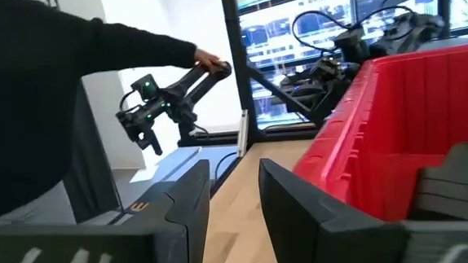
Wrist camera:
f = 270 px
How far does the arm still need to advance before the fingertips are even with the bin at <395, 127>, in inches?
12.5
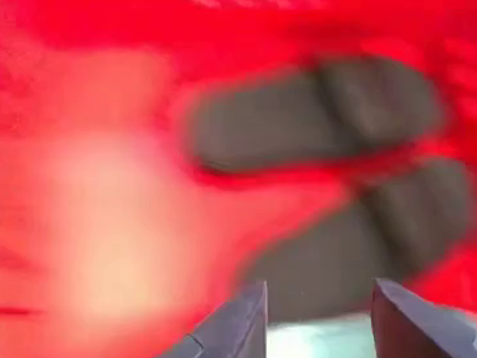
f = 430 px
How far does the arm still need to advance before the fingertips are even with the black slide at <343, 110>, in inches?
12.5
